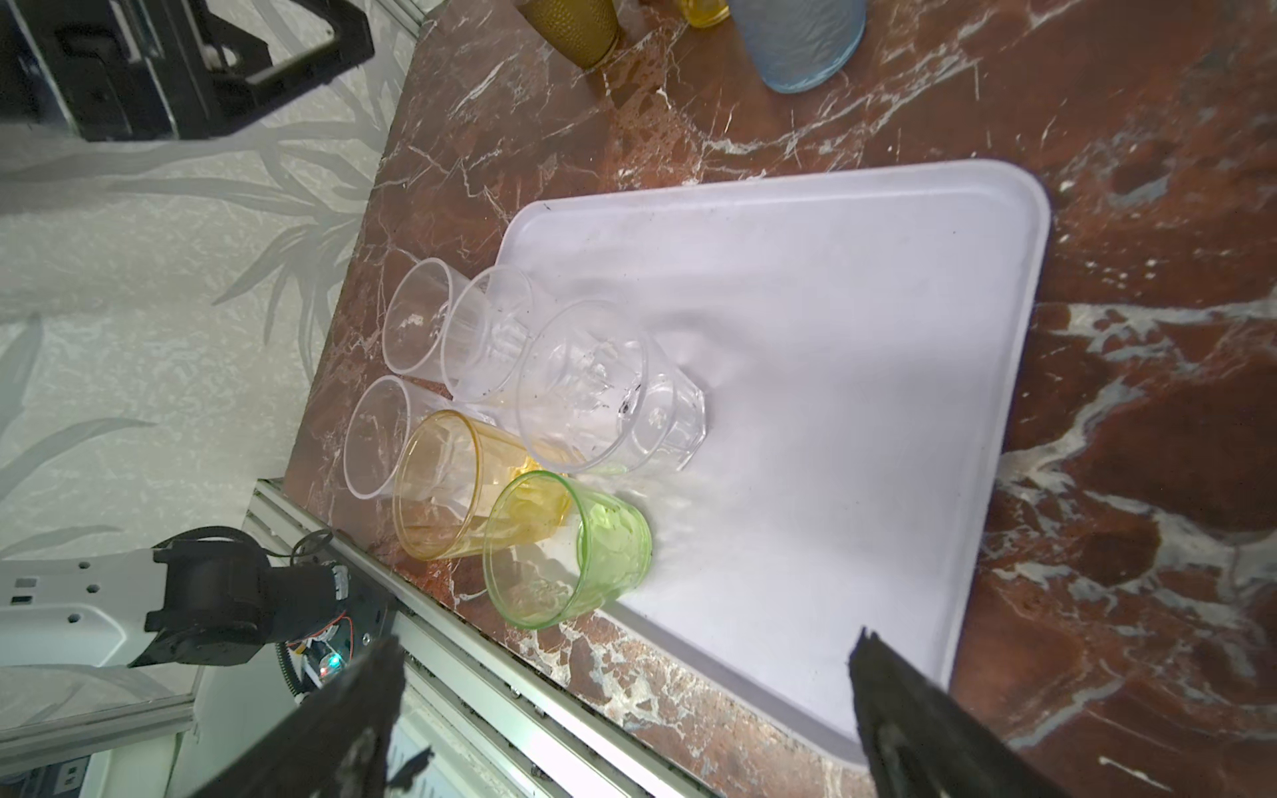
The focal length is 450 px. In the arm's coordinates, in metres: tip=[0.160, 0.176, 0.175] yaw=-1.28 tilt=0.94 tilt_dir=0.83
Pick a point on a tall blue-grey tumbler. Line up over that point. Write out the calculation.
Tall blue-grey tumbler: at (800, 37)
Where the gripper would land: (806, 595)
Gap right in the image ≈ 0.041 m
Gap up in the image ≈ 0.285 m
Image right, in the arm's axes = (cos(yaw), sin(yaw)) = (cos(-1.28), sin(-1.28)) = (0.287, -0.958)
Image up, in the arm's axes = (-sin(yaw), cos(yaw)) = (0.958, 0.287)
Move = gap right × image right + gap up × image up = 0.041 × (0.287, -0.958) + 0.285 × (0.958, 0.287) = (0.285, 0.043) m
Goal = tip + move = (0.160, 0.176) + (0.285, 0.043) = (0.445, 0.219) m
Distance to move = √(0.285² + 0.043²) = 0.288 m
Lined up before the move (within 0.02 m)? 0.288 ≥ 0.02, so no
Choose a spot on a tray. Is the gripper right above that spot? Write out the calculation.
Tray: at (835, 297)
Where the gripper would land: (806, 595)
Gap right in the image ≈ 0.033 m
Gap up in the image ≈ 0.147 m
Image right, in the arm's axes = (cos(yaw), sin(yaw)) = (cos(-1.28), sin(-1.28)) = (0.287, -0.958)
Image up, in the arm's axes = (-sin(yaw), cos(yaw)) = (0.958, 0.287)
Move = gap right × image right + gap up × image up = 0.033 × (0.287, -0.958) + 0.147 × (0.958, 0.287) = (0.150, 0.011) m
Goal = tip + move = (0.160, 0.176) + (0.150, 0.011) = (0.310, 0.187) m
Distance to move = √(0.150² + 0.011²) = 0.150 m
Lined up (within 0.02 m)? 0.150 ≥ 0.02, so no
